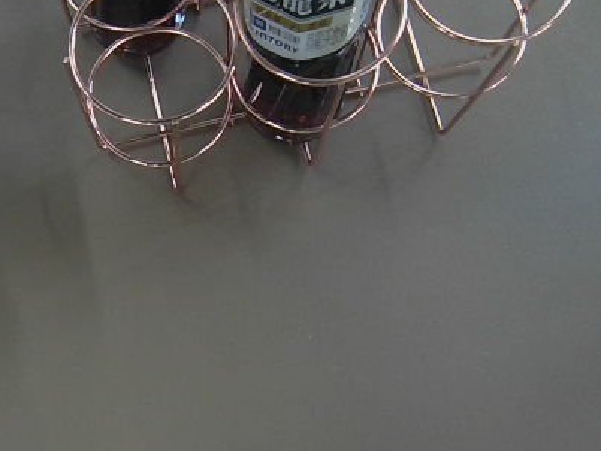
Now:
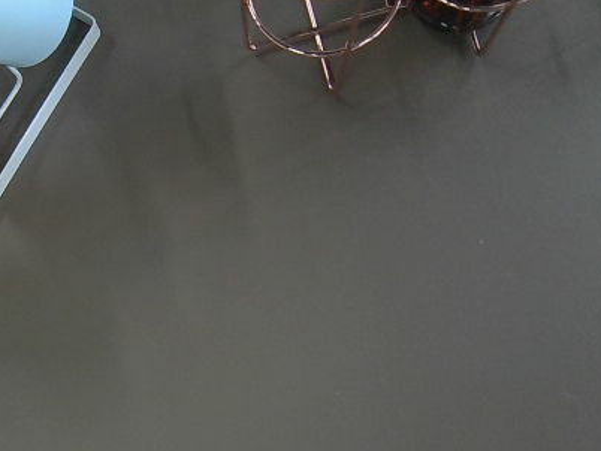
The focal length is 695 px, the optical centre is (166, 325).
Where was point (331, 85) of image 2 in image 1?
[176, 185]
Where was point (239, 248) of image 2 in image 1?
[88, 336]
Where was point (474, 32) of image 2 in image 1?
[306, 144]
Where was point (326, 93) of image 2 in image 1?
[172, 192]
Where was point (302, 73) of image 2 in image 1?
[151, 172]
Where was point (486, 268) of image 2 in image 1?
[313, 360]
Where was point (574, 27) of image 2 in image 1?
[395, 143]
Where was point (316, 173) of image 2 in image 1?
[161, 267]
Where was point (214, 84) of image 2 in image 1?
[69, 178]
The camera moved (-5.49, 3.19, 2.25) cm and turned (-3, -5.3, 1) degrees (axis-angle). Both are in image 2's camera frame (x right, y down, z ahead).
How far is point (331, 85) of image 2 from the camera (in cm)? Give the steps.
In image 1: (176, 185)
Lens distortion: small
With the camera's turn undone = (176, 185) rotated by (3, 5.3, -1) degrees = (238, 145)
Parallax in x = 238 − 331 = -93 px
Pixels from centre = 238 − 166 = 72 px
Depth = (focal length × move right − pixels from centre × move ahead) ÷ parallax = (695 × (-5.49) − 72 × 2.25) ÷ (-93) = (-3815.55 − 162) ÷ (-93) = -3977.55 ÷ (-93) = 42.8 cm
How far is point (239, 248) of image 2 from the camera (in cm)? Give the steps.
In image 1: (88, 336)
Lens distortion: small
With the camera's turn undone = (88, 336) rotated by (3, 5.3, -1) degrees = (152, 300)
Parallax in x = 152 − 239 = -87 px
Pixels from centre = 152 − 166 = -14 px
Depth = (focal length × move right − pixels from centre × move ahead) ÷ parallax = (695 × (-5.49) − (-14) × 2.25) ÷ (-87) = (-3815.55 − (-31.5)) ÷ (-87) = -3784.05 ÷ (-87) = 43.5 cm
